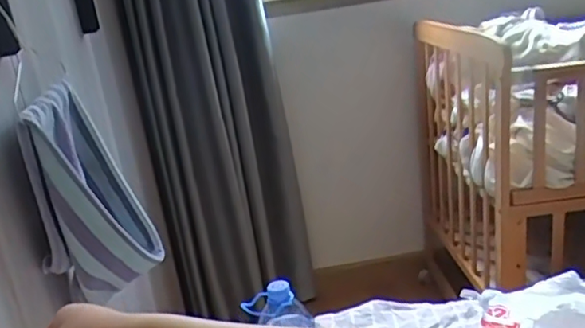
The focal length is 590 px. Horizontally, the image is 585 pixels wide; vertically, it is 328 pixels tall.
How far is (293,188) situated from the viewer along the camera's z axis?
73.95 inches

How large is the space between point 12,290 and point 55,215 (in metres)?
0.11

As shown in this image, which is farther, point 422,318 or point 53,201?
point 422,318

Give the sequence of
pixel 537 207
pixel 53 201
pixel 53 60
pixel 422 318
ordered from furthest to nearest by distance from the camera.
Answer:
pixel 537 207 > pixel 422 318 > pixel 53 60 > pixel 53 201

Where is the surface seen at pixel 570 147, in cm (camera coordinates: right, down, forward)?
(59.7, -3.5, 126.3)

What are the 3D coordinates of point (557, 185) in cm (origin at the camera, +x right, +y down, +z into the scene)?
(56.8, 4.7, 125.9)

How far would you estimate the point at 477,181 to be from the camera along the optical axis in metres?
1.41

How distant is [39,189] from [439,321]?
2.443ft

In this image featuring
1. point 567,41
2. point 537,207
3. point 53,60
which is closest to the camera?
point 53,60

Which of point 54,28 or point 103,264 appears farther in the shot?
point 54,28

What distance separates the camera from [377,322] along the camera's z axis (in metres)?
1.13

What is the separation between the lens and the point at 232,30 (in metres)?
1.62

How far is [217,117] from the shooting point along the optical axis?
1.68m

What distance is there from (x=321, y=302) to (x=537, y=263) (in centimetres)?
77.8

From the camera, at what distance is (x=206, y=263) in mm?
1790

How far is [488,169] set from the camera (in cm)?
132.4

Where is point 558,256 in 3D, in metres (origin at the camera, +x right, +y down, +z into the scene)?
(0.642, 0.224, 1.419)

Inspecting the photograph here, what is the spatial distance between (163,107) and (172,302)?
588 millimetres

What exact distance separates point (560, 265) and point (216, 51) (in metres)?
1.05

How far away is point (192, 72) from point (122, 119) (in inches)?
9.16

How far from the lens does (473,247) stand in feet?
5.46

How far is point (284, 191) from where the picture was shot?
185.6 centimetres
